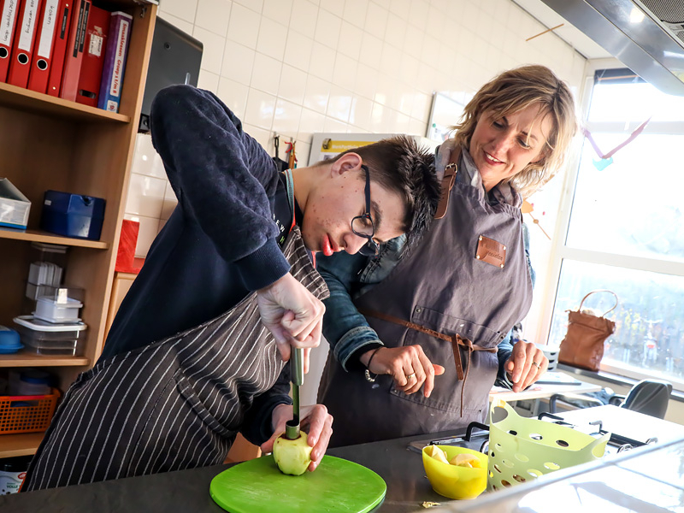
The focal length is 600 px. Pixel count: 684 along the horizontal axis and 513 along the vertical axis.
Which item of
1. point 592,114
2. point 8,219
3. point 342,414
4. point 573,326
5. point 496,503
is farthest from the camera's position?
point 592,114

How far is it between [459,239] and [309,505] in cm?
76

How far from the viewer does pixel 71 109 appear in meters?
2.06

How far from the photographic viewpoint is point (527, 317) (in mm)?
4669

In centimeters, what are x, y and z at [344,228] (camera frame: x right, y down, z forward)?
(1, -5, 110)

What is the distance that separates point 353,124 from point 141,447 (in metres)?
2.76

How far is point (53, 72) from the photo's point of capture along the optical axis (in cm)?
200

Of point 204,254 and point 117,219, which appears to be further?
point 117,219

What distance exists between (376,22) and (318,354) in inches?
79.2

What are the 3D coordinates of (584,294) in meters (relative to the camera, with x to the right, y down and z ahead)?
(1.90, 0.30, 4.70)

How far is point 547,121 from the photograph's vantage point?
146 cm

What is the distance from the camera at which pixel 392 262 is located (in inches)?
53.8

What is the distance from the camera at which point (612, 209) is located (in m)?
4.60

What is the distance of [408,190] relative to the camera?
1.11 meters

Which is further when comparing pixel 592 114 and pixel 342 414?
pixel 592 114

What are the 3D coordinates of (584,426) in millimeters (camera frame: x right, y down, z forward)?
(610, 427, 1507)

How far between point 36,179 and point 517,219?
5.90ft

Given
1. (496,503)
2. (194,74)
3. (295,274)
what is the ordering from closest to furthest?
1. (496,503)
2. (295,274)
3. (194,74)

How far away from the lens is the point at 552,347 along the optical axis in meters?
3.70

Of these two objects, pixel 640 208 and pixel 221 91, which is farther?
pixel 640 208

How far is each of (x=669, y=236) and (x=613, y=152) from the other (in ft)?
2.36

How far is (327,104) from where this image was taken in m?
3.31

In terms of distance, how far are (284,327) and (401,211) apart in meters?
0.34
